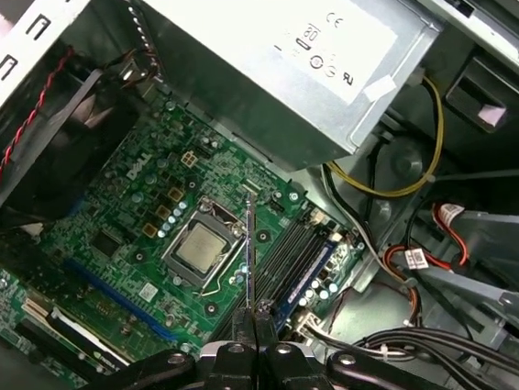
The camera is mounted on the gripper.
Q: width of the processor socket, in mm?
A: about 47 millimetres
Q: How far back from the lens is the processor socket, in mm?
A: about 303 millimetres
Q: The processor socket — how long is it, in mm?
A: about 66 millimetres
